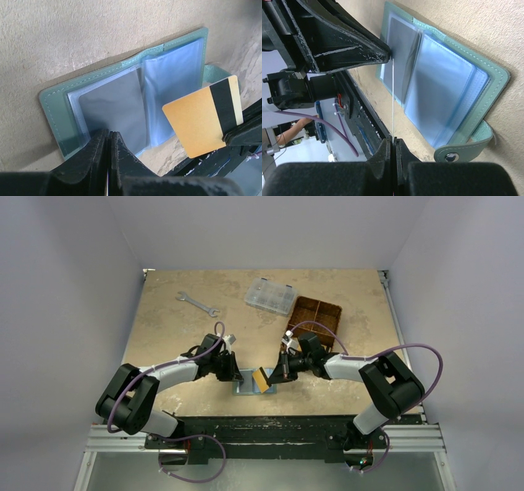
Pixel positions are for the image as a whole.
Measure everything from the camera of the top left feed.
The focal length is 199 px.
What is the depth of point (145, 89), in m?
0.161
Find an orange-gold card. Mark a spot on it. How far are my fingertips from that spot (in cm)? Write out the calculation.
Where the fingertips would meet: at (109, 133), depth ≈ 14.8 cm
Orange-gold card: at (197, 123), depth ≈ 16.0 cm
Forward = object depth - fingertip depth = 16.0 - 14.8 = 1.2 cm
Right of the fingertips ≈ 7.1 cm
Down from the fingertips ≈ -0.6 cm
Straight-line distance = √(forward² + right² + down²) = √(1.2² + 7.1² + (-0.6)²) = 7.2 cm
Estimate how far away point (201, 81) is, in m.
0.203
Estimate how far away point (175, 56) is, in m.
0.166
